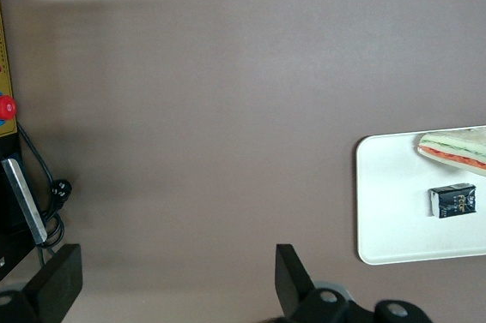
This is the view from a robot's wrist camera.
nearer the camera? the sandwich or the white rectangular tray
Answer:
The sandwich is closest.
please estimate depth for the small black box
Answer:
Roughly 58 cm from the viewpoint.
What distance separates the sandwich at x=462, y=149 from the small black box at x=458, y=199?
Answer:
My estimate is 12 cm.
